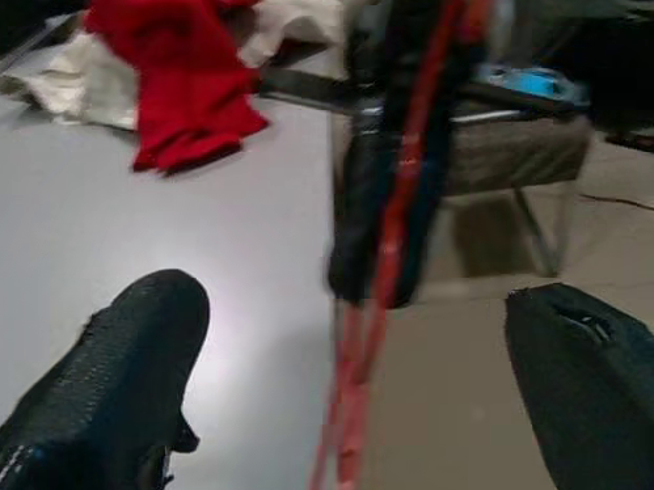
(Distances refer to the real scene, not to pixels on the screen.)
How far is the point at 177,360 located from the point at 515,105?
0.635 feet

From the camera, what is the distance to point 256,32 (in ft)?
2.26

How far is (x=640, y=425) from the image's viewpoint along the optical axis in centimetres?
6.5

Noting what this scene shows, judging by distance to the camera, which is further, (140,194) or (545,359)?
(140,194)

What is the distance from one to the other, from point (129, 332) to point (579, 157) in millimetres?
1090

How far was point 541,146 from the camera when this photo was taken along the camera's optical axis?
1.00 meters

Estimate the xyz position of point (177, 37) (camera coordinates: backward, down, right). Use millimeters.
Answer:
(-608, -240, -173)

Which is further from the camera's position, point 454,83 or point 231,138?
point 231,138

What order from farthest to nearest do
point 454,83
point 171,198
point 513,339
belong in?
point 171,198 → point 454,83 → point 513,339

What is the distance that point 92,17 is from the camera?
0.66 metres

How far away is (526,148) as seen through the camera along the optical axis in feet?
3.30

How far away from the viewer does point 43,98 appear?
2.407 feet

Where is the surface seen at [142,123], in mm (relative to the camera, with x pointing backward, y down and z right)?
(-624, -144, -220)

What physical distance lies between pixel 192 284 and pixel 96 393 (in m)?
0.04

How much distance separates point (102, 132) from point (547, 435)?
0.68 metres

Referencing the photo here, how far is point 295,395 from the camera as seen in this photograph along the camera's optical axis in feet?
1.08

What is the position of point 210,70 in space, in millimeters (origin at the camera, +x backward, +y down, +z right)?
(-623, -206, -138)

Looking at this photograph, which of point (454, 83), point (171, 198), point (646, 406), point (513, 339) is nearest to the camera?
point (646, 406)

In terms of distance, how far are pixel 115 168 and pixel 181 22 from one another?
0.18 metres

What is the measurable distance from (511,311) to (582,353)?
0.03m

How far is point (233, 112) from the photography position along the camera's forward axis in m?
0.61

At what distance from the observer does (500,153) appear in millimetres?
1012

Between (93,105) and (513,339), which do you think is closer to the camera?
(513,339)
